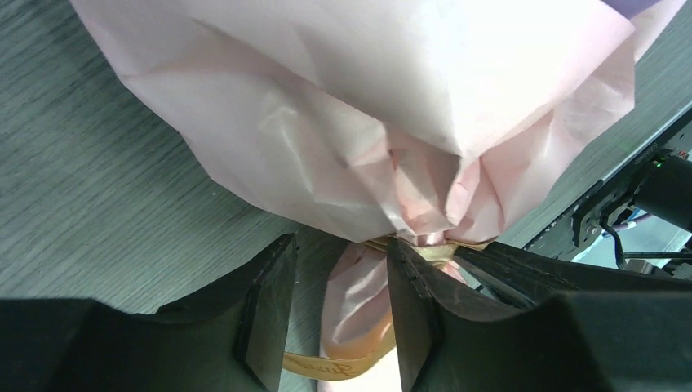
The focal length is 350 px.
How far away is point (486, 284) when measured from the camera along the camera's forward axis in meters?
0.17

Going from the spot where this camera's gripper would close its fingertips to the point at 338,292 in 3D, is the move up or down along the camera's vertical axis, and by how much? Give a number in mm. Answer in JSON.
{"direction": "down", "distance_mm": 25}

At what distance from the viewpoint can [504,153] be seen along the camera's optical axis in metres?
0.14

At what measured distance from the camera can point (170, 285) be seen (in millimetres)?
159

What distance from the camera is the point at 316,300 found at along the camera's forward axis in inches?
8.58

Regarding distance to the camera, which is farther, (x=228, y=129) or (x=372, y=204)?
(x=372, y=204)

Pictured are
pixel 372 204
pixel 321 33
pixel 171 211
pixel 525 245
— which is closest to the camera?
pixel 321 33

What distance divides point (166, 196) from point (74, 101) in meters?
0.04

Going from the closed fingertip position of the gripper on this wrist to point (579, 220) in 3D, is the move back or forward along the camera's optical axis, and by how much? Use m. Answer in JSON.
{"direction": "forward", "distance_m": 0.209}

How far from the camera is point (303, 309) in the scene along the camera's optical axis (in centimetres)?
21.7

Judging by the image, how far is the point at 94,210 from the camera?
0.13m

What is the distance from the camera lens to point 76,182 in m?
0.12

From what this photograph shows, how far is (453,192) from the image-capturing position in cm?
12.1

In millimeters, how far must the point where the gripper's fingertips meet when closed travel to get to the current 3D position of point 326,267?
63

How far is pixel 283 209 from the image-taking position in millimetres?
113

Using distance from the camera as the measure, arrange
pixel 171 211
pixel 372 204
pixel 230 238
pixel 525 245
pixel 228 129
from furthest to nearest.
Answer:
1. pixel 525 245
2. pixel 230 238
3. pixel 171 211
4. pixel 372 204
5. pixel 228 129

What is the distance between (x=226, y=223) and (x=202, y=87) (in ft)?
0.27

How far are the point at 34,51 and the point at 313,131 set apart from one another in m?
0.08

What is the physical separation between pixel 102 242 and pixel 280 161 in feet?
0.28

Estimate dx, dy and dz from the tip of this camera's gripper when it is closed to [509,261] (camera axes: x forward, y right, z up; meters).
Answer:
(0.005, 0.075, -0.010)

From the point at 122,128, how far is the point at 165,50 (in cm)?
4.9

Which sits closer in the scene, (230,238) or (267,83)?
(267,83)

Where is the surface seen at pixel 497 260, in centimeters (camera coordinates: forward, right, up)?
(15.6, 6.7, -2.8)

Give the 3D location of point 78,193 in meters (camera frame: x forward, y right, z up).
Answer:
(0.120, -0.092, 0.001)

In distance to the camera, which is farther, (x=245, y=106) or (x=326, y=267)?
(x=326, y=267)

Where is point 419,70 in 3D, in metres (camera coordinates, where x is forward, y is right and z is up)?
(0.074, 0.016, 0.026)
